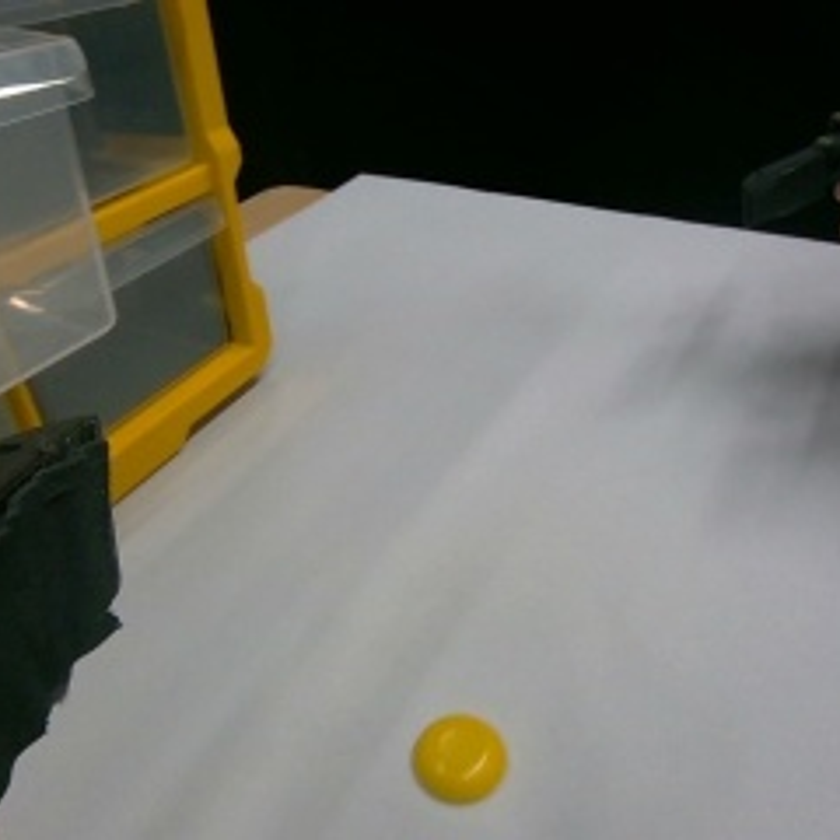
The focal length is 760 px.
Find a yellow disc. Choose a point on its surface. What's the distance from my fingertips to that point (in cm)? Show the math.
Where the fingertips would meet: pixel (481, 471), depth ≈ 11.4 cm
Yellow disc: pixel (460, 757), depth ≈ 23.5 cm
Ahead = object depth - fingertip depth = 23.5 - 11.4 = 12.1 cm
Right of the fingertips ≈ 0.4 cm
Down from the fingertips ≈ 9.7 cm
Straight-line distance = √(ahead² + right² + down²) = √(12.1² + 0.4² + 9.7²) = 15.5 cm
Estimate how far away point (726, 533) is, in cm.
31.1
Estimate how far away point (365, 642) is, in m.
0.275
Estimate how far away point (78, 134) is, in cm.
28.8
